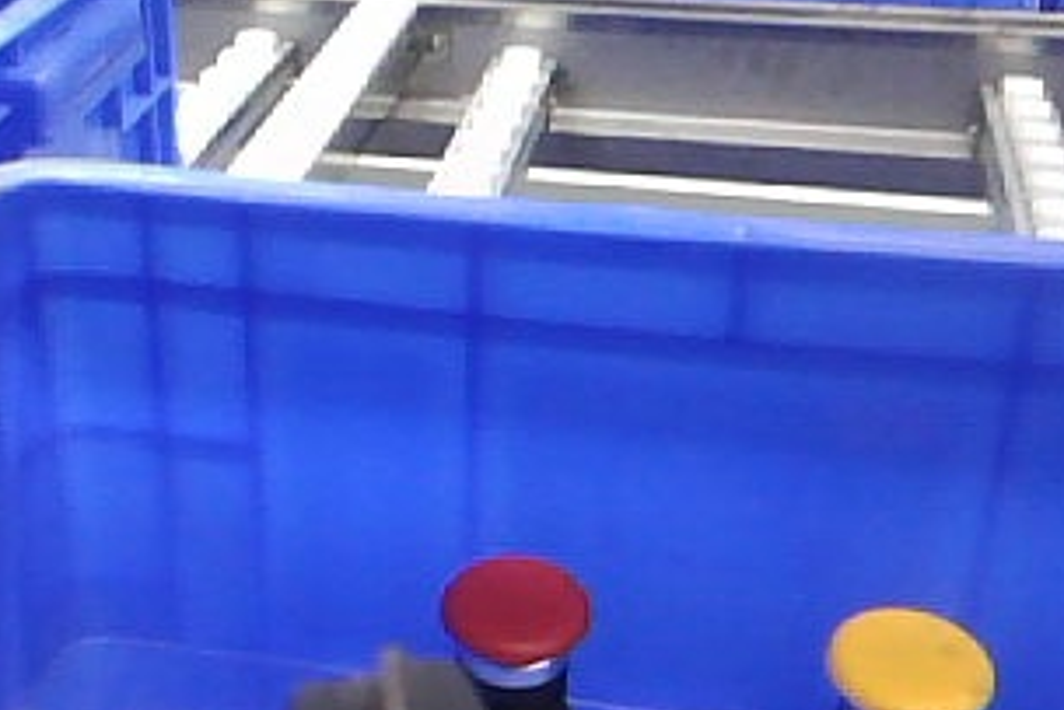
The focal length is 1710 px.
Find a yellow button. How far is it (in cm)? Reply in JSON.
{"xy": [915, 669], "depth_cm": 40.1}
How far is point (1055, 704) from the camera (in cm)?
46.3
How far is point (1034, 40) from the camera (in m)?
0.983
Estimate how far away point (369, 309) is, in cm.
45.5
